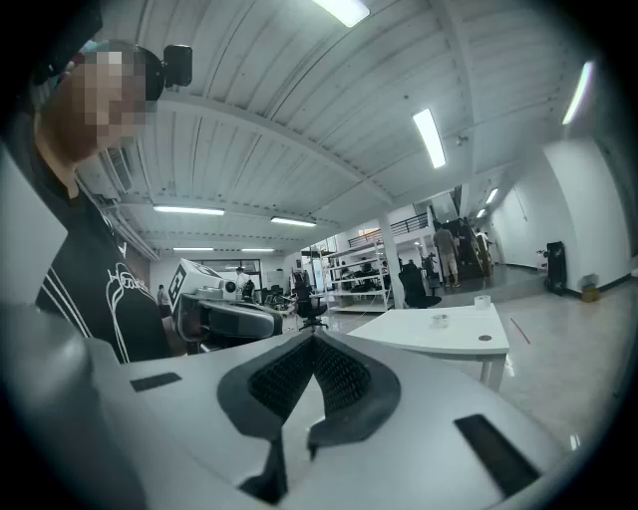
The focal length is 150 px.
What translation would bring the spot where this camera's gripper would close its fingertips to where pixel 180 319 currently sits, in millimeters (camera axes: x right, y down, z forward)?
(-161, 25, 34)

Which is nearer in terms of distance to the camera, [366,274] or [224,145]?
[224,145]

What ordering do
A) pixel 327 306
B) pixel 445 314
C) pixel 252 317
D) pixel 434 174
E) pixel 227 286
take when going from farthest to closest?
1. pixel 327 306
2. pixel 434 174
3. pixel 445 314
4. pixel 227 286
5. pixel 252 317

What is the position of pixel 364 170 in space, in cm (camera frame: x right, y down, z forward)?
(85.0, -152.1, 238.1)

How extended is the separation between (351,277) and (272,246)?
9.199 feet

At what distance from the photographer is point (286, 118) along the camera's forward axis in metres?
1.27

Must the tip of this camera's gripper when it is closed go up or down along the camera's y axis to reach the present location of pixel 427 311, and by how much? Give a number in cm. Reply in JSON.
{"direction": "down", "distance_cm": 34.1}

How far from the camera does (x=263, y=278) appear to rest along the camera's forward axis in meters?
5.01

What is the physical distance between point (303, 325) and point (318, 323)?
374mm

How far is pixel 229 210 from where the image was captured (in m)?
2.69

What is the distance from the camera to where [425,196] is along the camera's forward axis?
2.96 m

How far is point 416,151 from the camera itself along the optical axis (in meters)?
1.91

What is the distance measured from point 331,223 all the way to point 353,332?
4.03 meters

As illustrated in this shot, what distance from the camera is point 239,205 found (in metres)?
2.80

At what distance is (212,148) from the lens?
4.624 feet

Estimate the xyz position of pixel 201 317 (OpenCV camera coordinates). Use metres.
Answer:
(-0.136, 0.072, 0.147)

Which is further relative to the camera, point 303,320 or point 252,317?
point 303,320

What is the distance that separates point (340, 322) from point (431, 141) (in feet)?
12.28

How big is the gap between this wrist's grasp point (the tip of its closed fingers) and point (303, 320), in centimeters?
399.5

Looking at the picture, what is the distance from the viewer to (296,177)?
2.36 meters

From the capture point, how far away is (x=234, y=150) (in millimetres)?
1553

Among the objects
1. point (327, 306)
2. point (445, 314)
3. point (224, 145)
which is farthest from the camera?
point (327, 306)

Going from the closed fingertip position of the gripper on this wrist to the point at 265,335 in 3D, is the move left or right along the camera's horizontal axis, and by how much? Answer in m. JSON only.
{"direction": "left", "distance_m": 0.043}

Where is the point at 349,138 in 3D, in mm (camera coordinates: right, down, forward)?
(441, -1570, 1679)

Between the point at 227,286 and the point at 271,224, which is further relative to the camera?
the point at 271,224

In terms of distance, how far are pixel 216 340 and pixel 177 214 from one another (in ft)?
12.55

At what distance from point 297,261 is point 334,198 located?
288.4 cm
